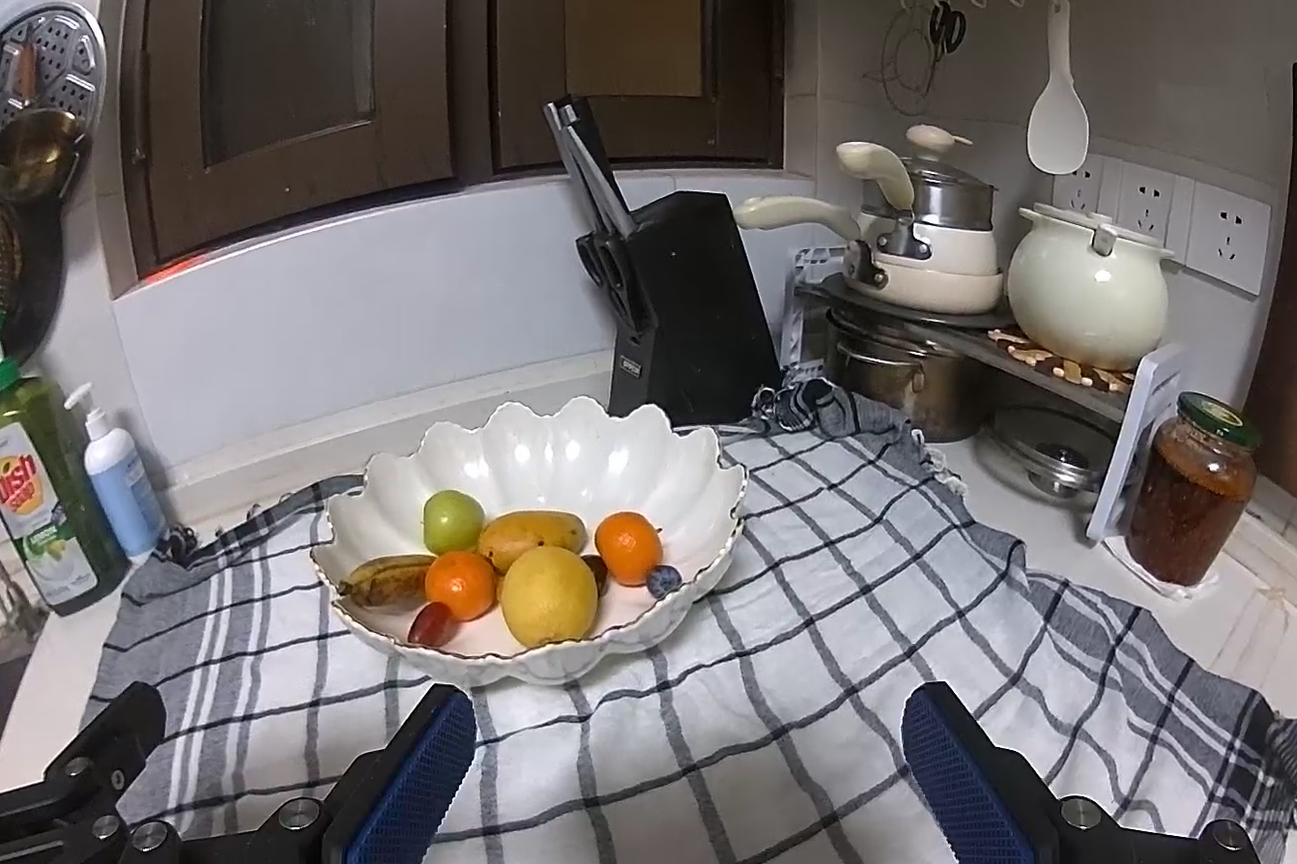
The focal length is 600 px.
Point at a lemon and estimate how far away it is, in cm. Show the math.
Pixel: (547, 597)
Edge pixels: (501, 603), (595, 586)
Span in the image = sqrt((595 - 501)^2 + (603 - 586)^2) = 96 px
Physical span: about 5.4 cm
Depth = focal length * physical span / span in the image = 600 * 5.4 / 96 = 33.8 cm
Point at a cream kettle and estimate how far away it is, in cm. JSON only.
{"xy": [1084, 283], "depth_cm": 38.1}
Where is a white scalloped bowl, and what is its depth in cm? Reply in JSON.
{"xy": [585, 462], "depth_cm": 47.6}
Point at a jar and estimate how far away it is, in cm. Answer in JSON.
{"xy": [1197, 483], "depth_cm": 32.9}
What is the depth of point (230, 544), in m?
0.415
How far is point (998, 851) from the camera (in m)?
0.067
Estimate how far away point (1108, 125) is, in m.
0.392
